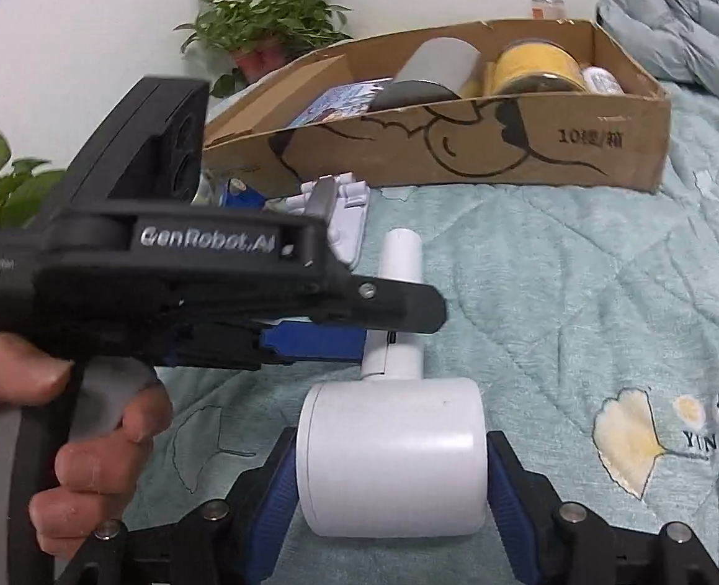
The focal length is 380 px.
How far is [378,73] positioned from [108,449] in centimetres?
62.5

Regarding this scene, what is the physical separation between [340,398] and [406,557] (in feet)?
0.242

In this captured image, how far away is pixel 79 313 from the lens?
8.6 centimetres

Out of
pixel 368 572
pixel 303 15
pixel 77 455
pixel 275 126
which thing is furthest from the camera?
pixel 303 15

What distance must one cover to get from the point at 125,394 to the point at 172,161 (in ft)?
0.302

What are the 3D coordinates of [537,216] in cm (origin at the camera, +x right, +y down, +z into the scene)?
(11.7, -5.3, 23.1)

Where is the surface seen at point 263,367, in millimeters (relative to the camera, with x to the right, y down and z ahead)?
(-55, 42, 212)

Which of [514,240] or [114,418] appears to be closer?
[114,418]

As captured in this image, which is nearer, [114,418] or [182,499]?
[114,418]

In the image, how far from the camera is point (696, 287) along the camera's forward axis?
15.0cm

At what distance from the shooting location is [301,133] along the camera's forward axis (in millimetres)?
291

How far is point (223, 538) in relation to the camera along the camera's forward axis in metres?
0.064

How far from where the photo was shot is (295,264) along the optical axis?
9.1 cm

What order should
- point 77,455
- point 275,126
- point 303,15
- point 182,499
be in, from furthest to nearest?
1. point 303,15
2. point 275,126
3. point 182,499
4. point 77,455

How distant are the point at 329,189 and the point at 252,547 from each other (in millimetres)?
267

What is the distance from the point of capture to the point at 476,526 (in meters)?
0.099

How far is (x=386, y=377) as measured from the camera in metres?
0.137

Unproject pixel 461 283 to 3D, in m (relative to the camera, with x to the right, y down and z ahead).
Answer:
(0.058, -0.006, 0.210)

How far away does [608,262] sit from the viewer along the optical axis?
186 millimetres

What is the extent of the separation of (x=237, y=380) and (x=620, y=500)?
20.6cm

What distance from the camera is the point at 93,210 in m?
0.074

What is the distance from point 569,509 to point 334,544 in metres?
0.108

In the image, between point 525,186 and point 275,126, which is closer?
point 525,186
